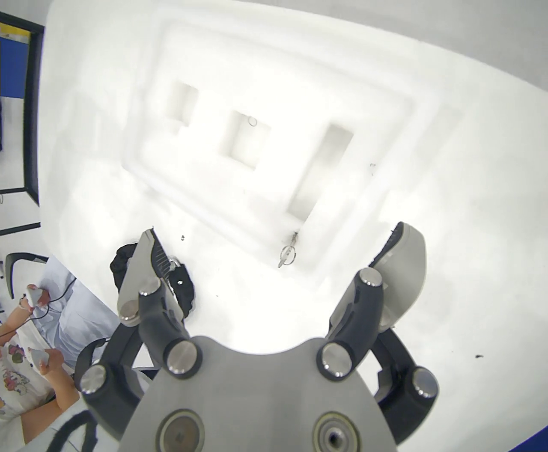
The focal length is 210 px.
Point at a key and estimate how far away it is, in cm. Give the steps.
Location: (286, 254)
Edges: (285, 265), (293, 233)
Apparent size = √((293 − 285)² + (265 − 233)²) = 33 px
Real size ≈ 3.7 cm
Distance from the camera = focal length × real size ÷ apparent size = 210 × 3.7 ÷ 33 = 23.5 cm
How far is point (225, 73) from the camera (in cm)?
20.2
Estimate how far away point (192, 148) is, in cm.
23.9
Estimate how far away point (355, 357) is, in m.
0.061
